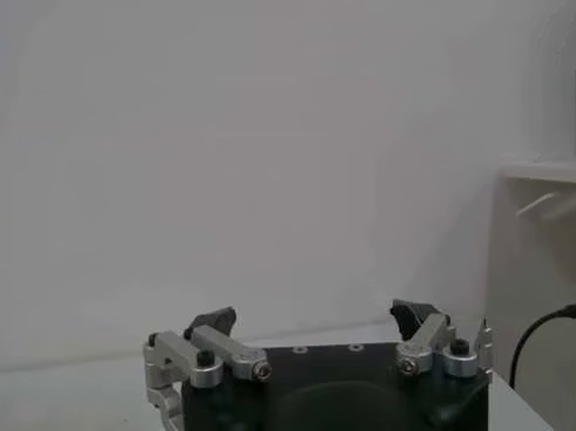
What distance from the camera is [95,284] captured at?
0.563 metres

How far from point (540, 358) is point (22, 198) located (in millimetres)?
774

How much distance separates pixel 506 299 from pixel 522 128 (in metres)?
0.249

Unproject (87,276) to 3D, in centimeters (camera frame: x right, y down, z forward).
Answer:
(-29.1, 8.9, 56.0)

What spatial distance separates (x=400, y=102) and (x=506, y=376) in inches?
17.44

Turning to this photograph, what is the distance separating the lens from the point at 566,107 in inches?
20.63

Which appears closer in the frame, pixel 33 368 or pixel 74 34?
pixel 74 34

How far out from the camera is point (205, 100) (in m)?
0.513

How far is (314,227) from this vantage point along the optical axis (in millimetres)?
554

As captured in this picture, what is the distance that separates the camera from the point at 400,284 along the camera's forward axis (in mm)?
572

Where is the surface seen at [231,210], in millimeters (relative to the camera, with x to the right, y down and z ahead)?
(-79, -7, 545)

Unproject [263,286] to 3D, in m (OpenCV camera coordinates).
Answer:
(-0.036, 0.105, 0.570)

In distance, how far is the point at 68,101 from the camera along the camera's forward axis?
1.671ft

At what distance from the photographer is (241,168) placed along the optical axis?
1.750ft

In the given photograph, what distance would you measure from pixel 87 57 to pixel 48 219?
0.226m

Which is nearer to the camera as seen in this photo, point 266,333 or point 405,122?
point 405,122

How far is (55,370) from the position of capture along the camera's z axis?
558mm

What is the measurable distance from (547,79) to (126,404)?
0.683m

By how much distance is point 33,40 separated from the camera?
19.37 inches

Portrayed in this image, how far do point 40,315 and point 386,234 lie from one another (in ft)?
1.718
